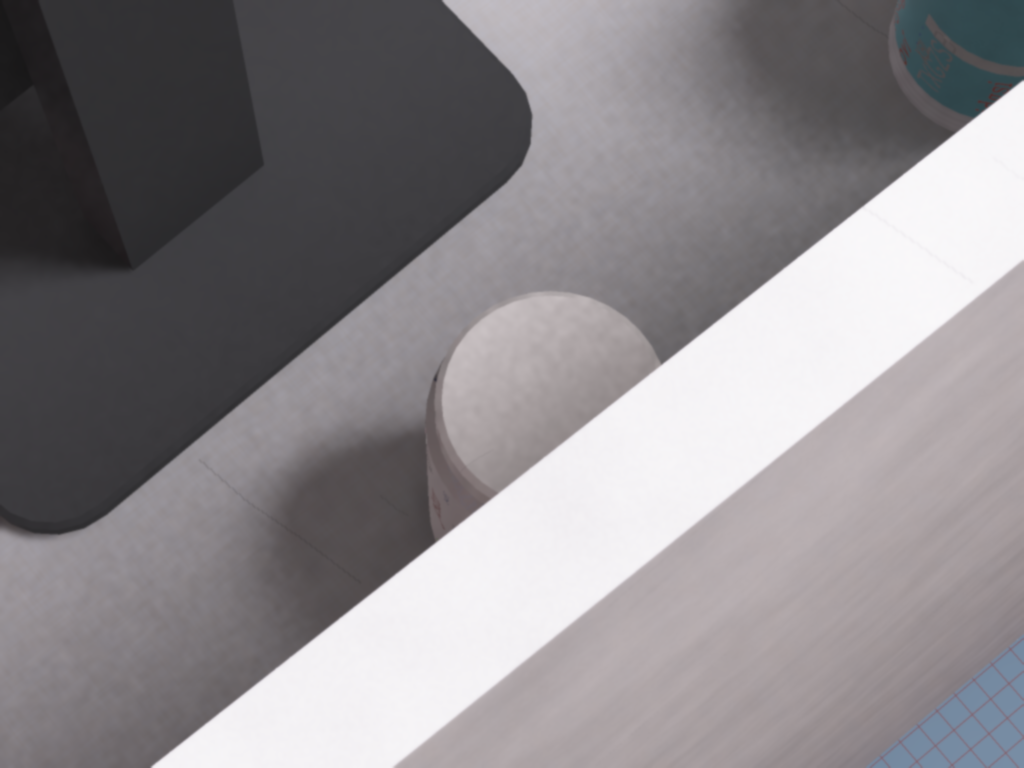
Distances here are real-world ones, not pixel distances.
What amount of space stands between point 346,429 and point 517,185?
0.100 meters

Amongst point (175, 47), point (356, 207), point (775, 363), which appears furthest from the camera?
point (356, 207)

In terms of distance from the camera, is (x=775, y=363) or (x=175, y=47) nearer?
(x=775, y=363)

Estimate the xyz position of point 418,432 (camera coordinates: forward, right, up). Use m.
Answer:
(0.866, -0.030, -0.015)

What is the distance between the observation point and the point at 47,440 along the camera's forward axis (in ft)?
2.798

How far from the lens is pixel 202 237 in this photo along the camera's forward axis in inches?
34.39

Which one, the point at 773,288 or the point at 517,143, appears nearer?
the point at 773,288

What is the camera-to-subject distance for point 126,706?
0.839 meters

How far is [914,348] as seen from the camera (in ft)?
1.241

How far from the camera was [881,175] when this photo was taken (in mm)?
895

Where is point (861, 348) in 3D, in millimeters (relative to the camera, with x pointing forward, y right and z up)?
(377, 48, 5)

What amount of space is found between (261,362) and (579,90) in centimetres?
14.2

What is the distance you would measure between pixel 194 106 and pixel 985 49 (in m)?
0.243

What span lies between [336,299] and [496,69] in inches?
3.74

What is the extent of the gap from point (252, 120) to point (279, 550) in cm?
13.5

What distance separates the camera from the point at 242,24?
0.896 metres

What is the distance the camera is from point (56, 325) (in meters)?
0.864

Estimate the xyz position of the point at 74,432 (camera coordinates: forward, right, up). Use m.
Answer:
(0.854, -0.138, -0.015)

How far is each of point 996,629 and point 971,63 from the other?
0.614 metres

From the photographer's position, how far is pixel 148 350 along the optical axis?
862 mm

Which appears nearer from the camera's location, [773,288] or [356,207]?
[773,288]

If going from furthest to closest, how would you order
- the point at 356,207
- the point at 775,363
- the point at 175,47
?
the point at 356,207, the point at 175,47, the point at 775,363

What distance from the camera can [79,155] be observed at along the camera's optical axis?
0.794 meters
